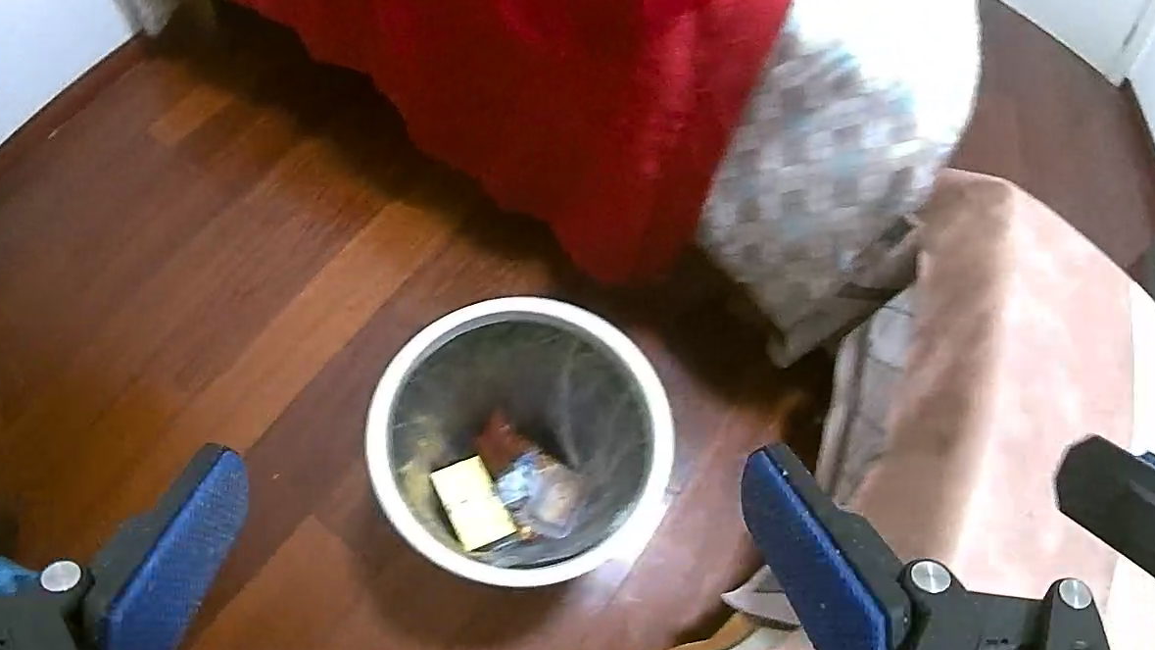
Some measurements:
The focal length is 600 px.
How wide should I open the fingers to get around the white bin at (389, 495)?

24.8 cm

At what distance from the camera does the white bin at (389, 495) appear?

43.3 cm

